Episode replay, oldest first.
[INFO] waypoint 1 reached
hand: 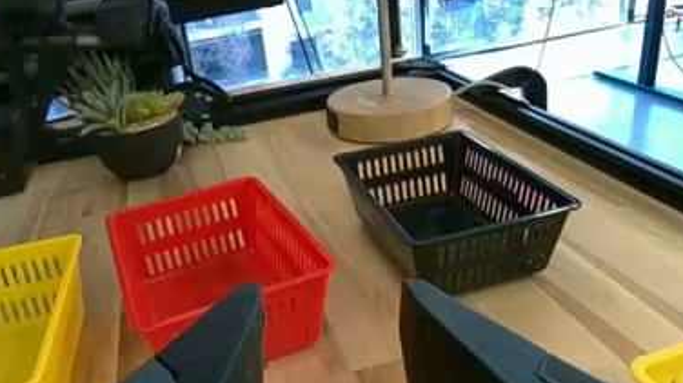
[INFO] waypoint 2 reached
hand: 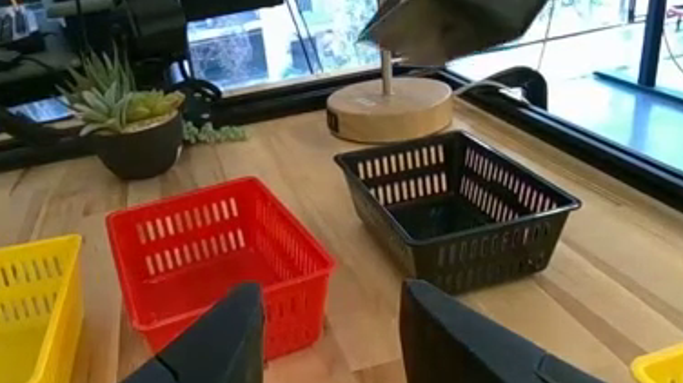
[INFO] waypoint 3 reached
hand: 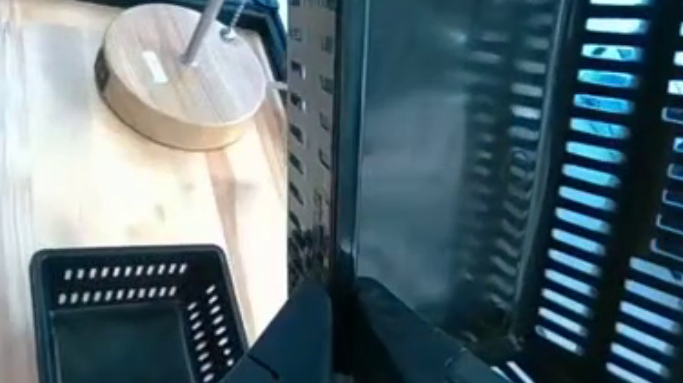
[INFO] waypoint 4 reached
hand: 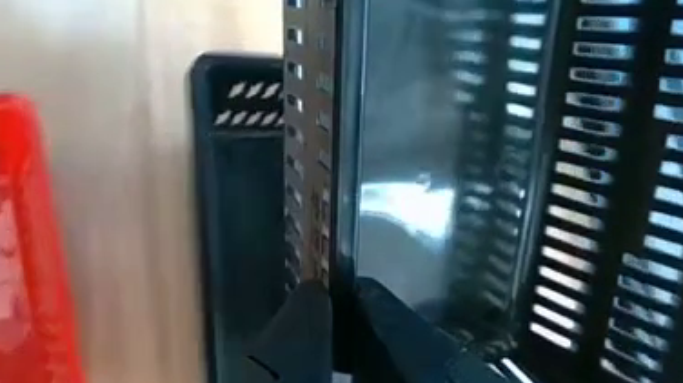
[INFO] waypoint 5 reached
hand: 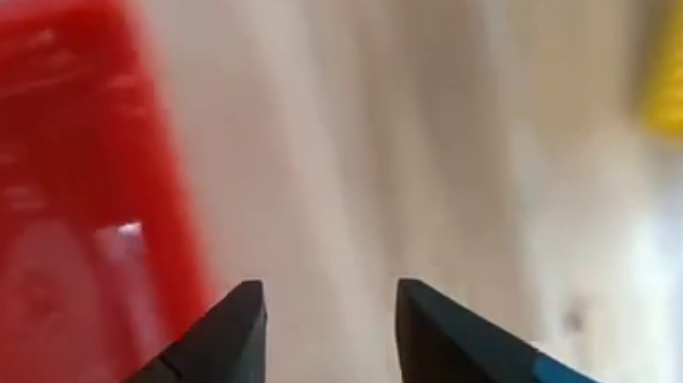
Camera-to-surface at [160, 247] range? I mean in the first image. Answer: 42.1 cm.
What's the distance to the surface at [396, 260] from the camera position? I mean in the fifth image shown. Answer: Somewhere near 22.3 cm.
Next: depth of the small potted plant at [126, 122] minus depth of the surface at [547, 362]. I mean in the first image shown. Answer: The small potted plant at [126, 122] sits 50.6 cm further back.
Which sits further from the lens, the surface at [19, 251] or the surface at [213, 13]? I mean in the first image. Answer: The surface at [213, 13], it's more distant.
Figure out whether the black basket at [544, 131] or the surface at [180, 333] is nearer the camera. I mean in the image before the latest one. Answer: the black basket at [544, 131]
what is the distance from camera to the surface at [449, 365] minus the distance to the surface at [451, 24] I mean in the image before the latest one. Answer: About -11.7 cm.
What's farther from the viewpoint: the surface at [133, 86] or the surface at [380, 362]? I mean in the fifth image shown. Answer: The surface at [380, 362] lies farther out.
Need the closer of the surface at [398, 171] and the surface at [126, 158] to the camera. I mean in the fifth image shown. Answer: Should be the surface at [126, 158].
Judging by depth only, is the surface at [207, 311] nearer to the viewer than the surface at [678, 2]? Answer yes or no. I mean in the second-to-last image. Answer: no
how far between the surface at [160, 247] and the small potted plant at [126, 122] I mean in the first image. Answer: Somewhere around 21.5 cm.
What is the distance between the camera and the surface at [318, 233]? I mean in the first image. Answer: It's 47.5 cm away.
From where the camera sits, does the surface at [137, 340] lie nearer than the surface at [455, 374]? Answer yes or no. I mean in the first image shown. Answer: no
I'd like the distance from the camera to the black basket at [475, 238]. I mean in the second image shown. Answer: Roughly 36.9 cm from the viewpoint.
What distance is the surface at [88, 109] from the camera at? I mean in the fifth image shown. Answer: The camera is 17.4 cm from the surface at [88, 109].
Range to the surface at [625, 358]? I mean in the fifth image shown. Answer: I'd estimate 27.1 cm.
